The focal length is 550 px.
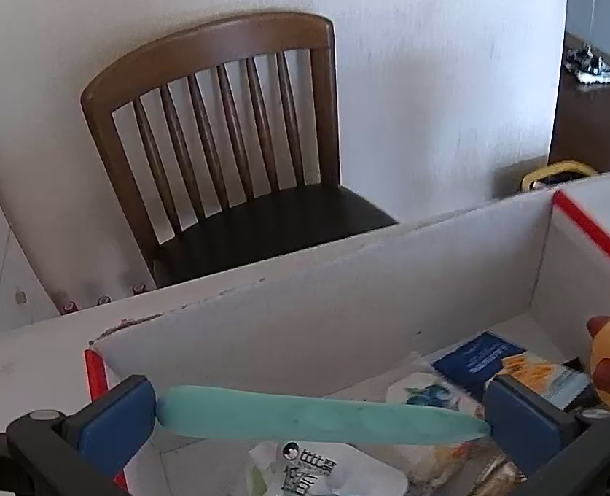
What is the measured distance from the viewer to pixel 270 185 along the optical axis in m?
1.062

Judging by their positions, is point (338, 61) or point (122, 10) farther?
point (338, 61)

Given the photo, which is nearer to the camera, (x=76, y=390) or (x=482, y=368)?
(x=482, y=368)

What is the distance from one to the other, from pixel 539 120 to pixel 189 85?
2.827 ft

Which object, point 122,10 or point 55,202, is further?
point 55,202

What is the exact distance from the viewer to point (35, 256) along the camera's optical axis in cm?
105.6

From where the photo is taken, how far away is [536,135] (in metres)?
1.277

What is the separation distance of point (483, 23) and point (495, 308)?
900 millimetres

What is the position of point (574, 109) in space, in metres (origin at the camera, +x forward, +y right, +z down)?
(2.102, 1.162, -0.601)

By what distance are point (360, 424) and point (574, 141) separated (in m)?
2.106

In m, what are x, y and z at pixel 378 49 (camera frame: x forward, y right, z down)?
(1.019, 0.143, -0.390)

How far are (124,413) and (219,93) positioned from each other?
890 mm

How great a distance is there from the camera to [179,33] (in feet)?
2.733

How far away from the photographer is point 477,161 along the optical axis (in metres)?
1.273

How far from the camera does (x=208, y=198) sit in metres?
1.036

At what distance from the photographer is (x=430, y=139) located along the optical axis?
1191mm

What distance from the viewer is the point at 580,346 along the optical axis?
31.4 cm
